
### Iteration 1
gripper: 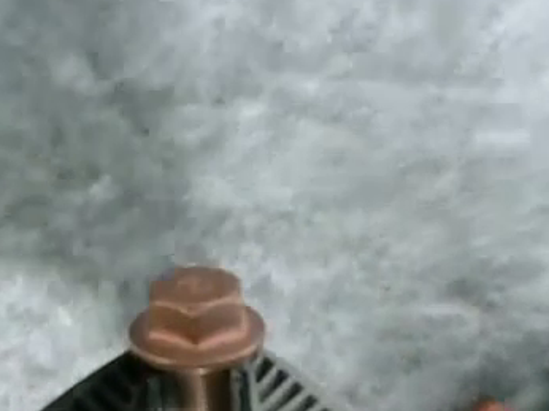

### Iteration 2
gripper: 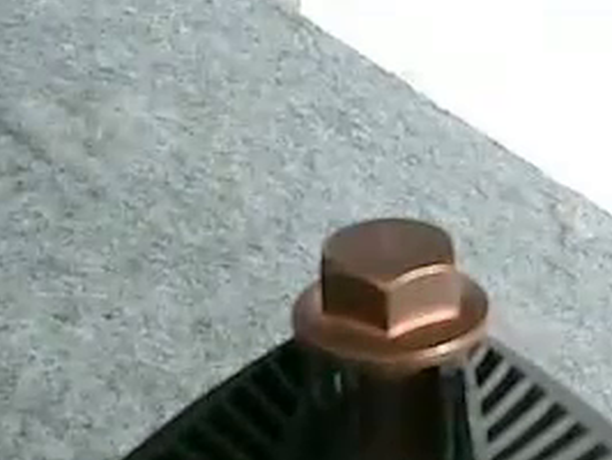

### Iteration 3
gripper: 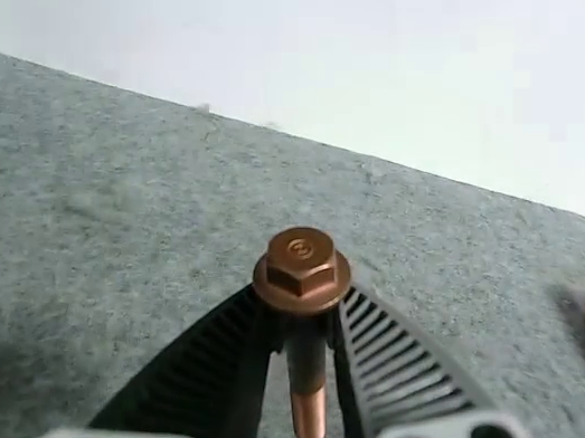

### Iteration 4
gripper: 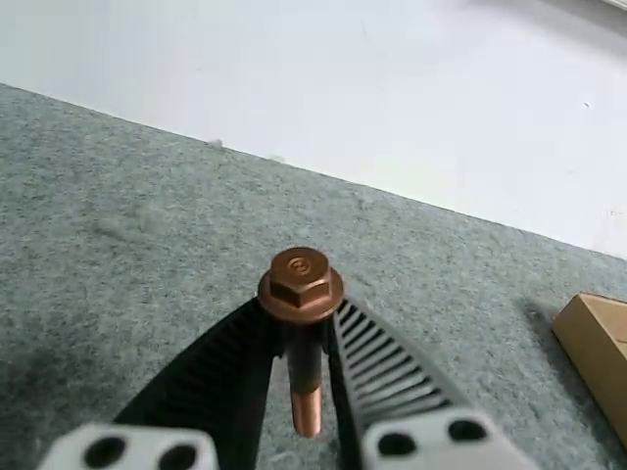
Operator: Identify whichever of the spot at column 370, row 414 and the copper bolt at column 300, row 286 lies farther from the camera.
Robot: copper bolt at column 300, row 286
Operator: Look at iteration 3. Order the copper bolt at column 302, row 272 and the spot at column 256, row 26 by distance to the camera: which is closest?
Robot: copper bolt at column 302, row 272
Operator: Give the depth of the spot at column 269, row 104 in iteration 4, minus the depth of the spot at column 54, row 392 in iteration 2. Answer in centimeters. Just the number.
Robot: 17.7
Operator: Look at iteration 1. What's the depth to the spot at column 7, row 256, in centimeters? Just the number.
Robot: 12.8
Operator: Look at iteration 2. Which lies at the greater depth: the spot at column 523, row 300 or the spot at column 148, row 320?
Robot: spot at column 523, row 300
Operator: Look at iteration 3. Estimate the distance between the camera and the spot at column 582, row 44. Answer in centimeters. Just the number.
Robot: 41.8
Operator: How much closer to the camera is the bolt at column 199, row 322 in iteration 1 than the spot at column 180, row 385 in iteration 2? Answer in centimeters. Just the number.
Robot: 16.5
